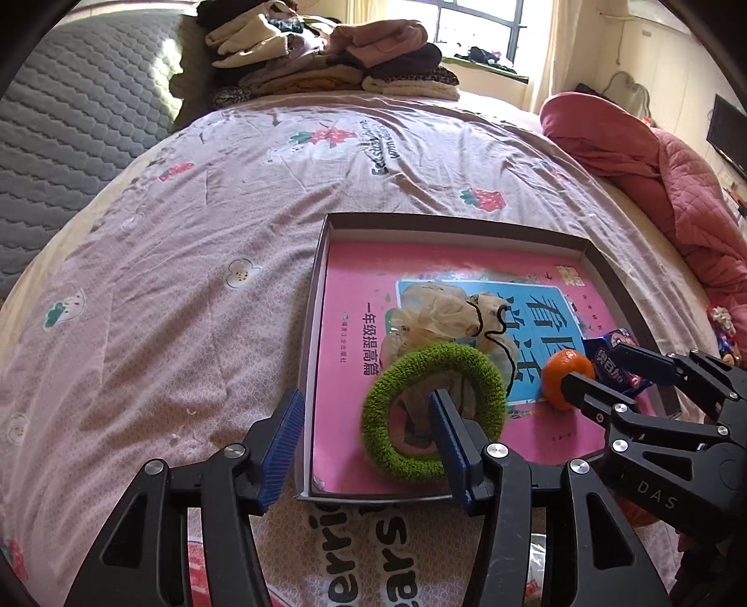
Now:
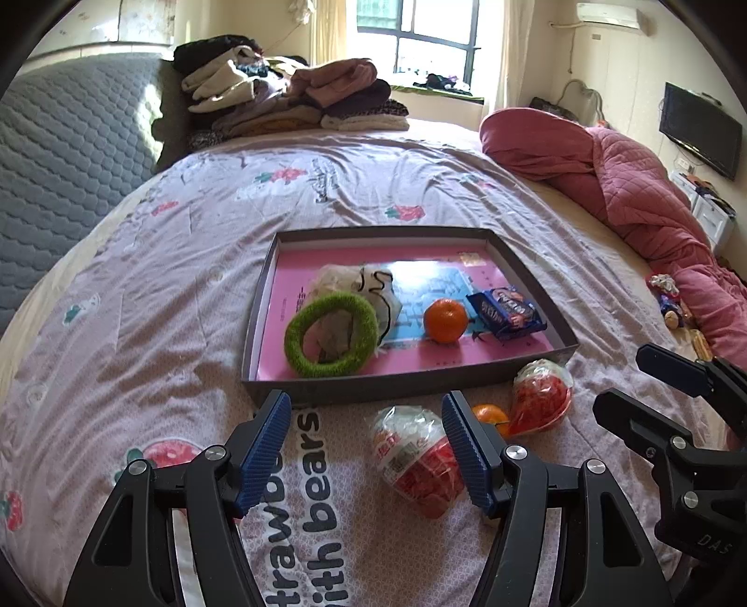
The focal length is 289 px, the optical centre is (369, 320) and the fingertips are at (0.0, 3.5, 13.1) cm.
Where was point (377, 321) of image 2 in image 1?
[504, 395]
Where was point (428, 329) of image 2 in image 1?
[545, 389]
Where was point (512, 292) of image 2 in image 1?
[627, 339]
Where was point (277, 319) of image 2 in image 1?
[335, 357]
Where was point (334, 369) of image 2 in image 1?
[436, 469]
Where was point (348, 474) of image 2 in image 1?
[445, 596]
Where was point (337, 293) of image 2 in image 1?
[446, 343]
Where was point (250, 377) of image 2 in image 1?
[306, 479]
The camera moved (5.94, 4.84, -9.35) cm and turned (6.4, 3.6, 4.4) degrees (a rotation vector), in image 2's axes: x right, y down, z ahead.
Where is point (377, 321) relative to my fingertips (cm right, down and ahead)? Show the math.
Match in image 1: (504, 395)
Lens distortion: too large to triangulate
Depth ≈ 22.8 cm
Right of the camera = (x - centre x) * depth / focal length = (377 - 369) * 22.8 / 289 = 0.6 cm
Down from the camera = (y - centre y) * depth / focal length = (321 - 320) * 22.8 / 289 = 0.1 cm
From the fingertips = (right, down, depth) - fingertips = (0.6, 0.1, 22.8) - (0.0, 3.5, 13.1) = (0.6, -3.4, 9.7) cm
Between the fingers? no
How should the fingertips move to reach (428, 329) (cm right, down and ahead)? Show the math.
Match in image 1: (545, 389)
Lens distortion: too large to triangulate
Depth ≈ 25.3 cm
Right of the camera = (x - centre x) * depth / focal length = (428 - 369) * 25.3 / 289 = 5.2 cm
Down from the camera = (y - centre y) * depth / focal length = (329 - 320) * 25.3 / 289 = 0.8 cm
From the fingertips = (right, down, depth) - fingertips = (5.2, 0.8, 25.3) - (0.0, 3.5, 13.1) = (5.2, -2.7, 12.2) cm
Between the fingers? no
